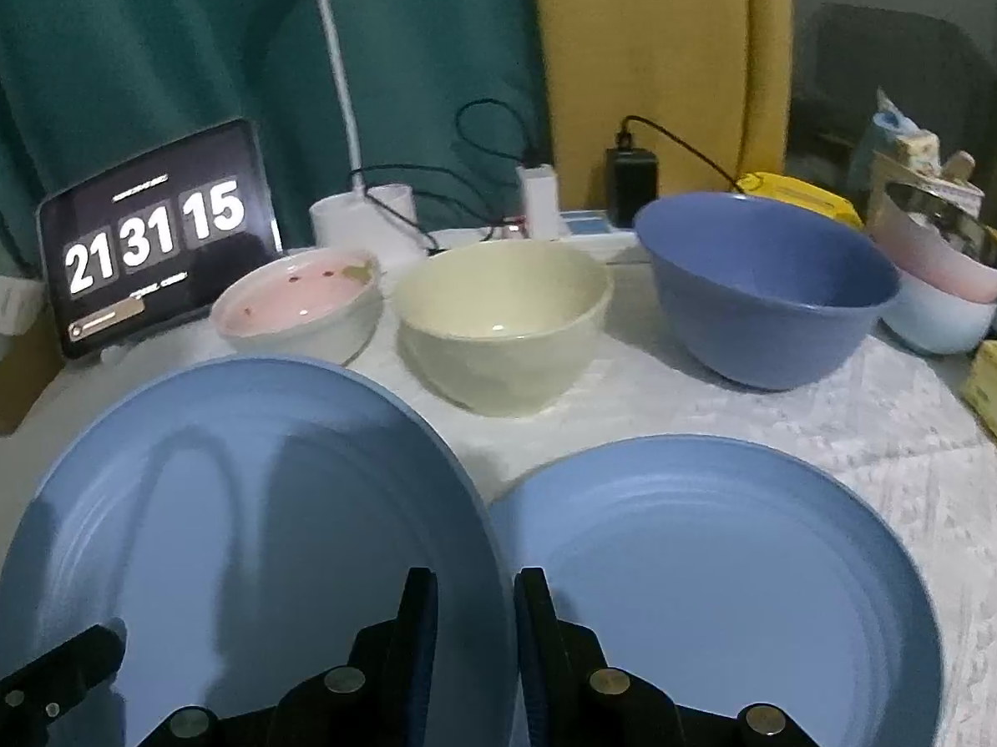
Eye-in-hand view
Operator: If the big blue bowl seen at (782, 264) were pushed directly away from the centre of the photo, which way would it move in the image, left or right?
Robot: Right
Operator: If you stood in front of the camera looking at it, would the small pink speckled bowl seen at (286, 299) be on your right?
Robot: Yes
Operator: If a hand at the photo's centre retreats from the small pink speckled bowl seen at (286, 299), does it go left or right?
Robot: Right
